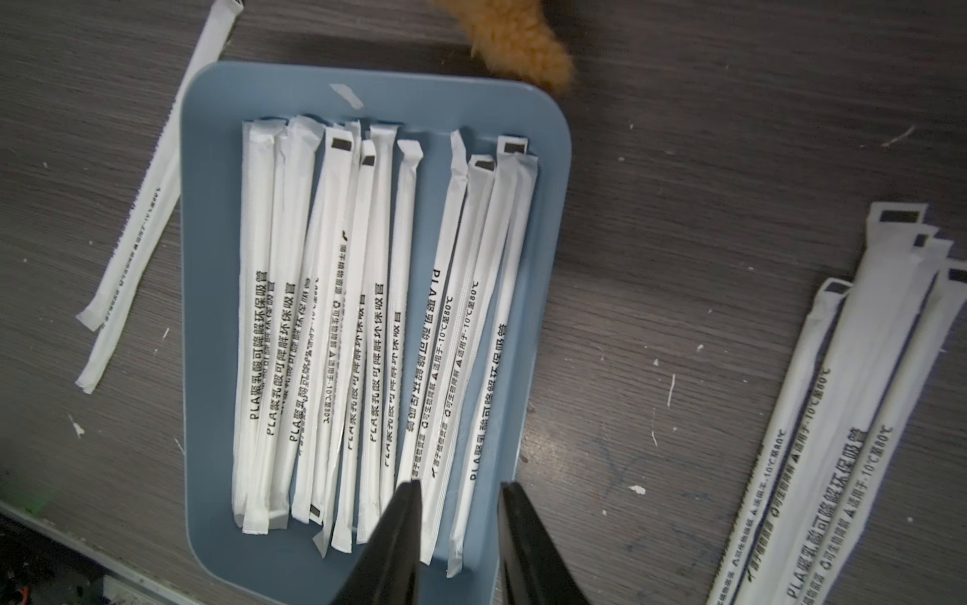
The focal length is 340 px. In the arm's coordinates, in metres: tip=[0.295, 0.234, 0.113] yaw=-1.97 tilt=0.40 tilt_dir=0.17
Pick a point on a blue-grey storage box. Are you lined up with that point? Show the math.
Blue-grey storage box: pixel (273, 565)
Where the gripper would land: (509, 381)
Error right in the image ≈ -0.141 m
Error up in the image ≈ -0.116 m
Image right, in the arm's axes = (cos(yaw), sin(yaw)) = (cos(-1.97), sin(-1.97)) = (-0.389, -0.921)
Image up, in the arm's axes = (-sin(yaw), cos(yaw)) = (0.921, -0.389)
Move = error right × image right + error up × image up = -0.141 × (-0.389, -0.921) + (-0.116) × (0.921, -0.389) = (-0.052, 0.175) m
Target = tip + move = (0.295, 0.234) + (-0.052, 0.175) = (0.243, 0.409) m
Length of the move = √((-0.052)² + 0.175²) = 0.183 m
Lined up (within 0.02 m)? 0.183 ≥ 0.02, so no
